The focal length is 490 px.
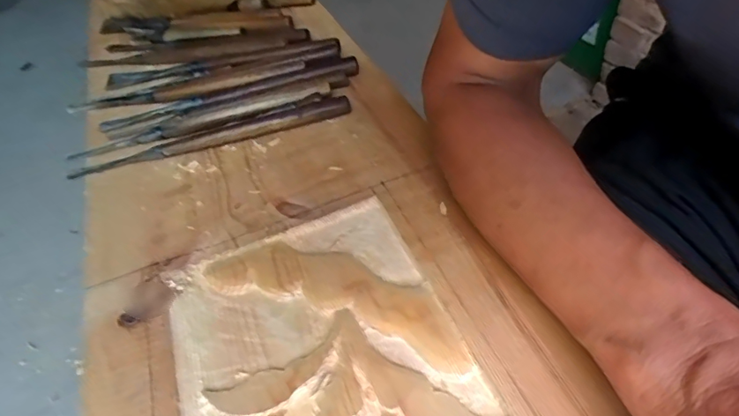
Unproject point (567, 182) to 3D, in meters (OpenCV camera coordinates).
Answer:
(0.110, -0.014, 0.276)

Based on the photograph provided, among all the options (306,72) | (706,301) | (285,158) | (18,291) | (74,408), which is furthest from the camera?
(18,291)

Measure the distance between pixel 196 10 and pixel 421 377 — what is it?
0.585 m

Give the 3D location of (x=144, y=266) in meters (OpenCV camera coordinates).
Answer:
(-0.165, 0.043, 0.362)

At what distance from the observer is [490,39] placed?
11.70 inches

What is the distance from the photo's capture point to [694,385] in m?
0.195

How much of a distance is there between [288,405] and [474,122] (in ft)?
0.662

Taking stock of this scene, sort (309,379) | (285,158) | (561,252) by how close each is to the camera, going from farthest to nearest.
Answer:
(285,158) > (309,379) > (561,252)

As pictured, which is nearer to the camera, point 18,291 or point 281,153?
point 281,153

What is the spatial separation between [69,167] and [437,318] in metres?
0.364

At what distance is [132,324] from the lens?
1.069 ft

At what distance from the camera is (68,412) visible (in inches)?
36.20

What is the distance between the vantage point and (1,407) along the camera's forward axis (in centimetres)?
90.9

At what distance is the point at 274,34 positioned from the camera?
581mm

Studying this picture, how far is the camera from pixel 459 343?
291 millimetres

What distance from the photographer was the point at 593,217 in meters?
0.258

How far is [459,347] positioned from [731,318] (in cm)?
13.4

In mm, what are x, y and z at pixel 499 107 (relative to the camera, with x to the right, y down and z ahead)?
(80, -62, 303)

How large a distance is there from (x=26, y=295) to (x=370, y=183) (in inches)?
41.96

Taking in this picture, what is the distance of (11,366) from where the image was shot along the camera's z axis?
0.971m

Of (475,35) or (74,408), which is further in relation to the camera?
(74,408)

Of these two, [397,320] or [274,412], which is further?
[397,320]

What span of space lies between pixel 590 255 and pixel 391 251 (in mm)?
144
